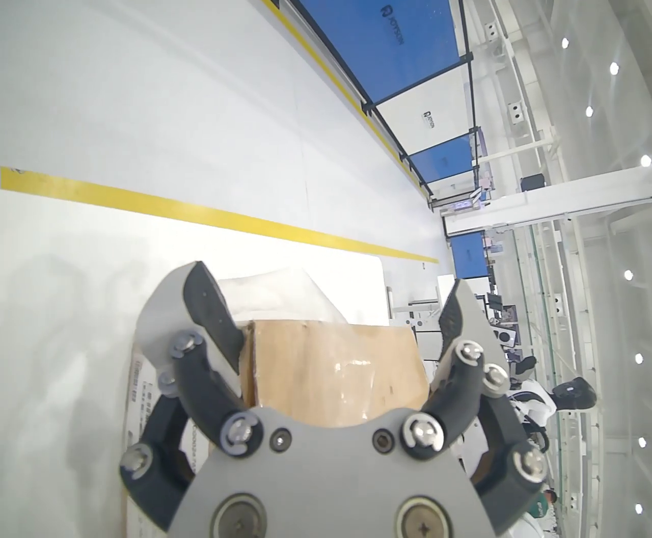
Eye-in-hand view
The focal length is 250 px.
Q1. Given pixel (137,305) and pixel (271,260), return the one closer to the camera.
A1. pixel (137,305)

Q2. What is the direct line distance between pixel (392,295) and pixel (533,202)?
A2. 6.16 meters

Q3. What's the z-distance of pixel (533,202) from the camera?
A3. 6.25 meters

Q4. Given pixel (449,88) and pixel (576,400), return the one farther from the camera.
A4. pixel (449,88)

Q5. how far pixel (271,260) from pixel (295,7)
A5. 2.47 meters

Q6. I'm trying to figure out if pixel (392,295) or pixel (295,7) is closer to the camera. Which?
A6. pixel (295,7)

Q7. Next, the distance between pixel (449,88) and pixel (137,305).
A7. 3.50 meters

